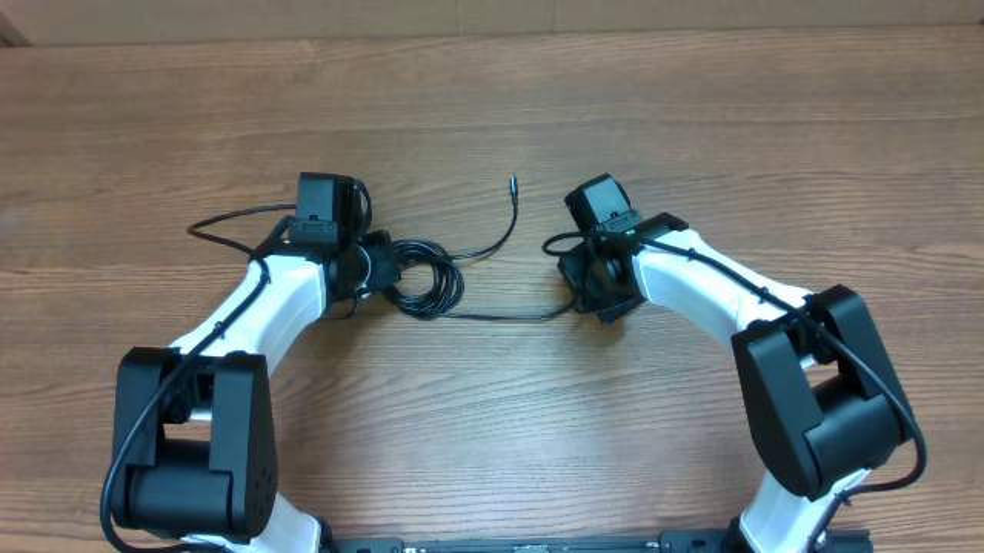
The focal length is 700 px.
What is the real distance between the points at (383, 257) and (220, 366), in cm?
38.2
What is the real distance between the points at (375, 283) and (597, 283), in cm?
25.9
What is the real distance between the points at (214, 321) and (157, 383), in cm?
7.6
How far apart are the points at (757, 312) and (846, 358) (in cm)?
7.6
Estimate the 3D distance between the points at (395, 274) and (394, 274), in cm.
0.2
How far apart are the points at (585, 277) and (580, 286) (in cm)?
1.7
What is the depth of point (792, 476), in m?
0.489
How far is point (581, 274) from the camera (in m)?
0.849
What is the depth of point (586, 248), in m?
0.856
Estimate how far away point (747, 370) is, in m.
0.485
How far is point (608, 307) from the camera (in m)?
0.845
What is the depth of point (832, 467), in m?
0.474
